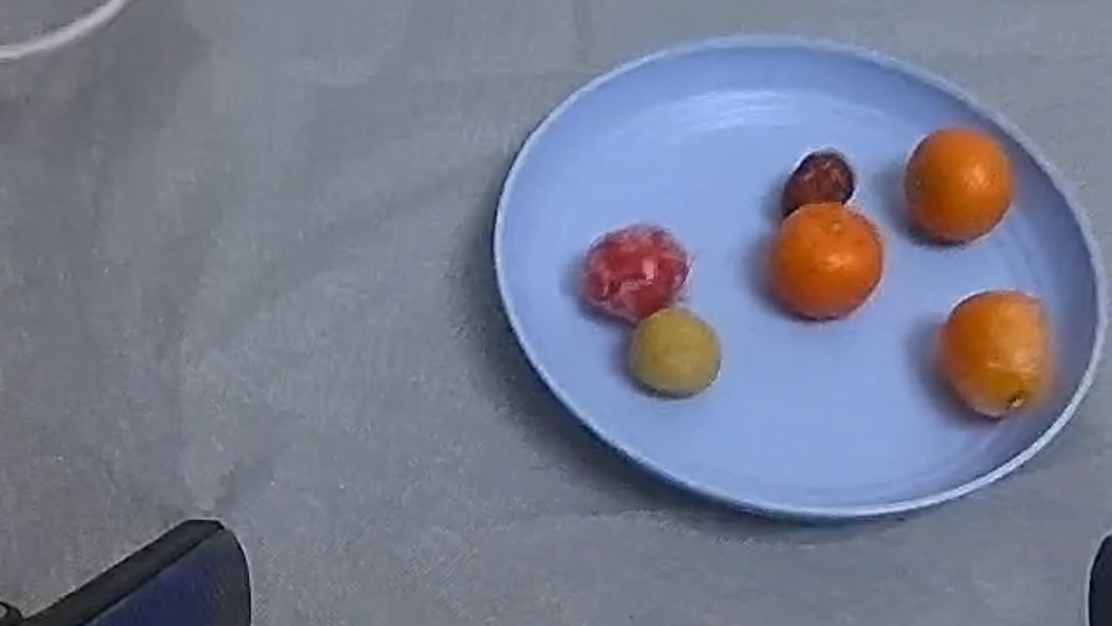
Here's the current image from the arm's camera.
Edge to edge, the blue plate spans 197 mm.
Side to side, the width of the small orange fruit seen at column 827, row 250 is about 36 mm.
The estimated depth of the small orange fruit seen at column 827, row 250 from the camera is 407 mm.
